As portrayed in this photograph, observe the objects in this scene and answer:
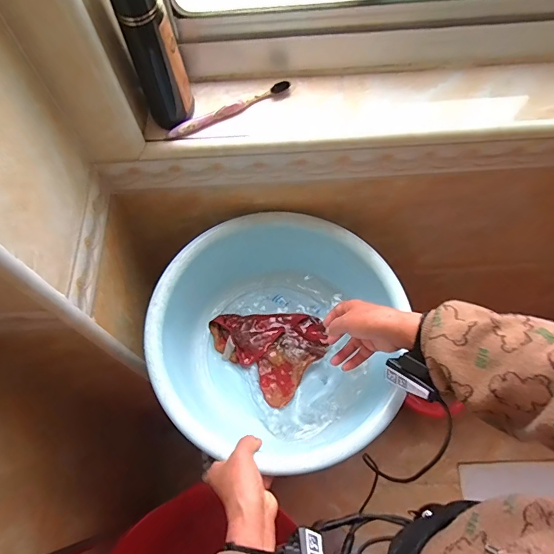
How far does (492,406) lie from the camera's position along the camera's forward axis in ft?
1.304

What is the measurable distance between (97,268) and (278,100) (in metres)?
0.342

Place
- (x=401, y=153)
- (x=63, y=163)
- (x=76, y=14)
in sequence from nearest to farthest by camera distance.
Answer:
(x=76, y=14), (x=63, y=163), (x=401, y=153)

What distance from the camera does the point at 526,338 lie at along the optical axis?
15.27 inches

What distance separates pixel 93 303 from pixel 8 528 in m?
0.376

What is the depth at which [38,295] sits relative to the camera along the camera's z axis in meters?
0.414

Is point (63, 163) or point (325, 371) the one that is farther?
point (325, 371)

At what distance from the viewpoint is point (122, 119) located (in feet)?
1.630

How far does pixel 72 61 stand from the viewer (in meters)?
0.427

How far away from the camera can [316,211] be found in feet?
2.249

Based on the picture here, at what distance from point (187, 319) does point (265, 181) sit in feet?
0.878

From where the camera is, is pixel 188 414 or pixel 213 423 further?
pixel 213 423

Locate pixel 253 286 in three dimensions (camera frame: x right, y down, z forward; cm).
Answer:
(-4.3, 1.7, 73.6)

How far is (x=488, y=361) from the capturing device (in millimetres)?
406

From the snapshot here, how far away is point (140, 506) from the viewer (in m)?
0.906

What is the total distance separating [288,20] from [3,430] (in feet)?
2.286

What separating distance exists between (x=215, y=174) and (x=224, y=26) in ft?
0.643

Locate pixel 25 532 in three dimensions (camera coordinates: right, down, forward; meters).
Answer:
(-0.389, 0.395, 0.621)

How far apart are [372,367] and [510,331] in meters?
0.269

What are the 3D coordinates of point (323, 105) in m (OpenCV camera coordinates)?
(0.068, -0.248, 0.578)

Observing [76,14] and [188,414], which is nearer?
[76,14]

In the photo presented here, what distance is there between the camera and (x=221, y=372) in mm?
667

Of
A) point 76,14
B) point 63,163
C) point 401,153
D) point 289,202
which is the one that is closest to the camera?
point 76,14
